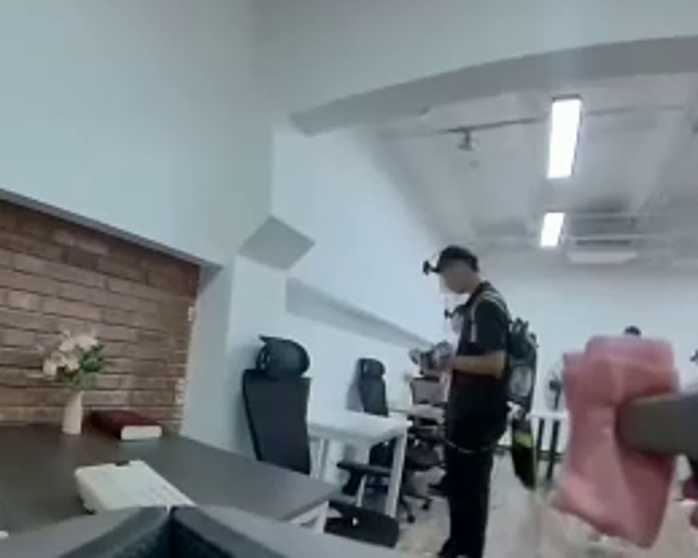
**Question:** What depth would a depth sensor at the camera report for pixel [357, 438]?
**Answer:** Around 2028 millimeters.

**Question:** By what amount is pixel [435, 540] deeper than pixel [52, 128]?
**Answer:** Around 1686 millimeters.

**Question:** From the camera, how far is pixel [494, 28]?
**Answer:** Around 1518 millimeters.

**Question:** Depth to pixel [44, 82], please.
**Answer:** Around 874 millimeters.

